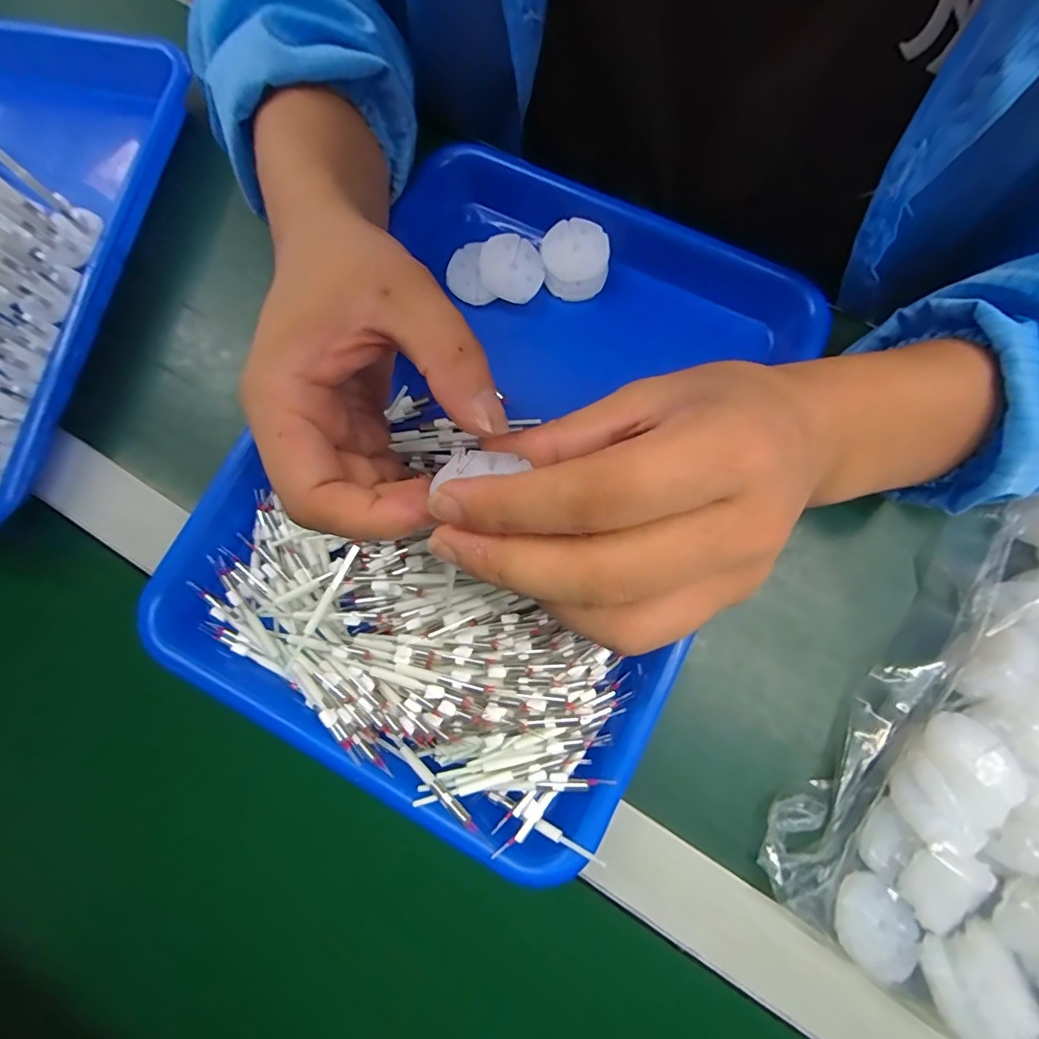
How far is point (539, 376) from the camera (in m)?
0.241
